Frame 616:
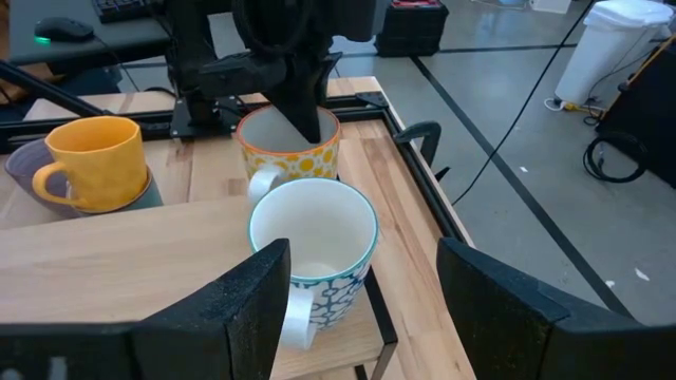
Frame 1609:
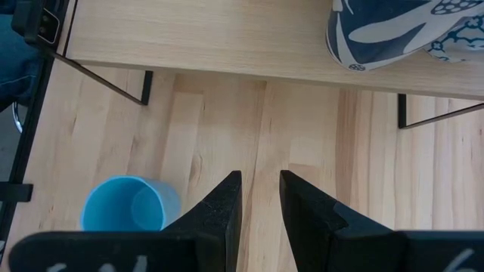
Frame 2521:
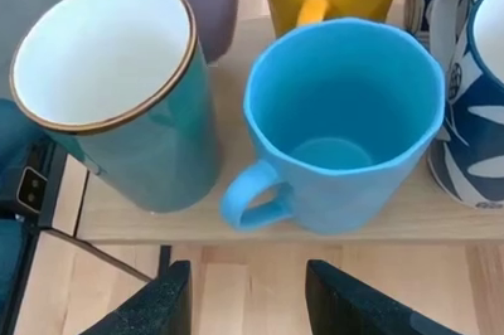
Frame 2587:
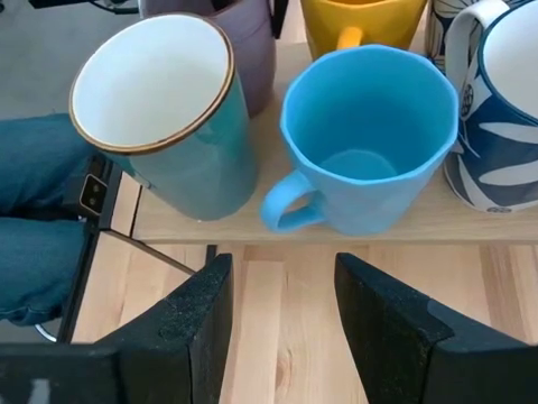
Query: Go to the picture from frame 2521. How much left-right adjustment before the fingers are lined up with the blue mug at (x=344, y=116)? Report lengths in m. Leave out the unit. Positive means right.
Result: 0.073
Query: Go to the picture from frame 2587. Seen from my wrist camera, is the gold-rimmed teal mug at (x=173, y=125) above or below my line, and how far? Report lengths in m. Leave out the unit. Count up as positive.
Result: 0.027
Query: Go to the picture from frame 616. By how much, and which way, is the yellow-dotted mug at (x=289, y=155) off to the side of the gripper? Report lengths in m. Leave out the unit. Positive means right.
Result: -0.046
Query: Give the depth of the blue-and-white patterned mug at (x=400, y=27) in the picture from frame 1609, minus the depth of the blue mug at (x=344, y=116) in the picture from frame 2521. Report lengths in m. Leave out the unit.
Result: -0.114
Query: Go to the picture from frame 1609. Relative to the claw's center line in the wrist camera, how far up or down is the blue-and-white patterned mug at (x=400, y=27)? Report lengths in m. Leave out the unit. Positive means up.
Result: 0.066
